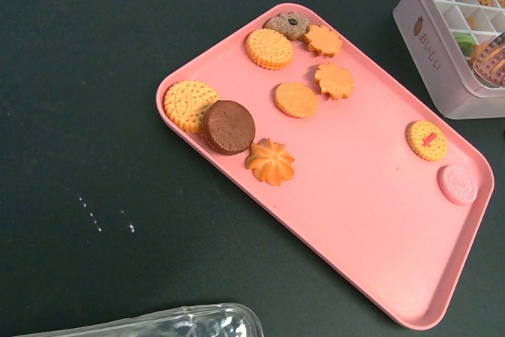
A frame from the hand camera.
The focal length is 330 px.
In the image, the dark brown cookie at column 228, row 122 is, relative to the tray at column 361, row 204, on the left.
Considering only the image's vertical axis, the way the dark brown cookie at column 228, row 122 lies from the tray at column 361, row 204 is up.
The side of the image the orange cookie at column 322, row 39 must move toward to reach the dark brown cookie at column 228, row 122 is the left.
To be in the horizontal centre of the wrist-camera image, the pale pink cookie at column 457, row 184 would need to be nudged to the left.
